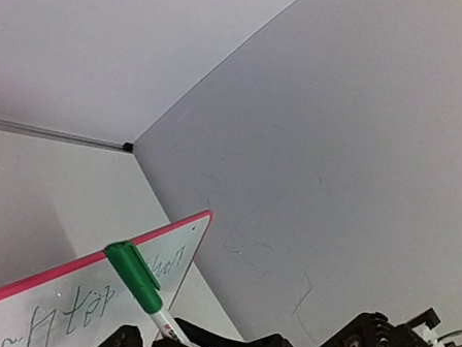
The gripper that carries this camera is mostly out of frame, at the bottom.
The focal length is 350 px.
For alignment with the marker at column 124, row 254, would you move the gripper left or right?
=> left
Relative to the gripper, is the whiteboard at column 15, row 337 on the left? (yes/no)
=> yes
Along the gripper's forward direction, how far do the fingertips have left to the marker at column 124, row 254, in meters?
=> 0.055 m
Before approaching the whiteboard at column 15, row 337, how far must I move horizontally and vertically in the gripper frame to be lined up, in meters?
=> 0.166 m left, 0.088 m down
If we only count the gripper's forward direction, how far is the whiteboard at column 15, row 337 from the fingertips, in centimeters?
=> 4.2 cm
